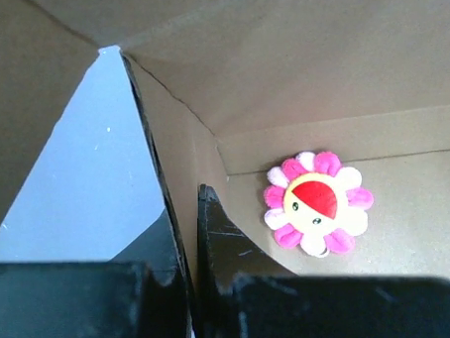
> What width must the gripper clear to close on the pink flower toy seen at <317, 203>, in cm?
My estimate is 6.4 centimetres.
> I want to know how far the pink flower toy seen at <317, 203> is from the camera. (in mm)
Its depth is about 241 millimetres.
